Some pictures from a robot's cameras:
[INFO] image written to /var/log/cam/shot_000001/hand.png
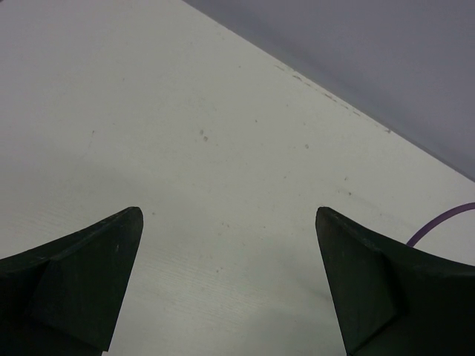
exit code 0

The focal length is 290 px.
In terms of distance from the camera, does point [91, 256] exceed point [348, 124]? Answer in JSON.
{"result": false}
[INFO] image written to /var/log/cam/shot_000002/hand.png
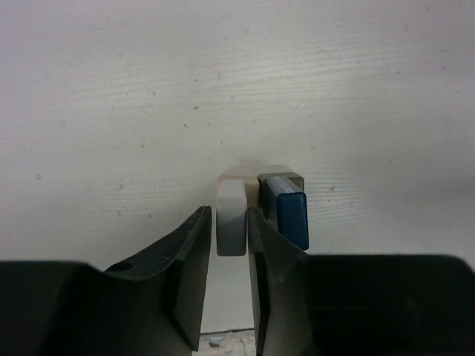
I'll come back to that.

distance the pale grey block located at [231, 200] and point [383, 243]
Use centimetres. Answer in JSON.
{"result_cm": 15.8}
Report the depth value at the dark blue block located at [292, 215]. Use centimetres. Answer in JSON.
{"result_cm": 14.2}
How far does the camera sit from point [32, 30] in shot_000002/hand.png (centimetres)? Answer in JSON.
{"result_cm": 20.7}
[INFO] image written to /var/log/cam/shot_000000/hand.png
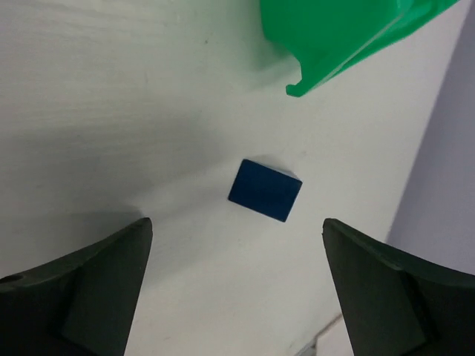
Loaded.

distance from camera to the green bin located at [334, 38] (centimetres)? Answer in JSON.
{"result_cm": 11.5}
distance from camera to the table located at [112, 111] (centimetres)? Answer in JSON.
{"result_cm": 11.8}
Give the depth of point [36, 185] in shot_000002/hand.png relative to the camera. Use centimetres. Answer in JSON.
{"result_cm": 22.3}
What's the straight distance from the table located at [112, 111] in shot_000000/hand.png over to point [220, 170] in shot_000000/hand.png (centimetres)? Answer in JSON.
{"result_cm": 6.9}
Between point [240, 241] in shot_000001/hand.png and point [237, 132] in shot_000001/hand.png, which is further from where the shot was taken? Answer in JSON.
{"result": "point [237, 132] in shot_000001/hand.png"}
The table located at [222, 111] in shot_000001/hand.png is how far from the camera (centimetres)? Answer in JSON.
{"result_cm": 44.9}
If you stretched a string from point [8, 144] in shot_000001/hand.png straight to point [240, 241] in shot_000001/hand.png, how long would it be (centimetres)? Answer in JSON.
{"result_cm": 28.2}
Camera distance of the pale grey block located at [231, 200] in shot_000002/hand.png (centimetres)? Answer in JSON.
{"result_cm": 14.7}
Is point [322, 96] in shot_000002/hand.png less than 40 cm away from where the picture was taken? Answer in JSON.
{"result": true}
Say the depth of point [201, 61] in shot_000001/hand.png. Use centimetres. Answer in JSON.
{"result_cm": 47.3}
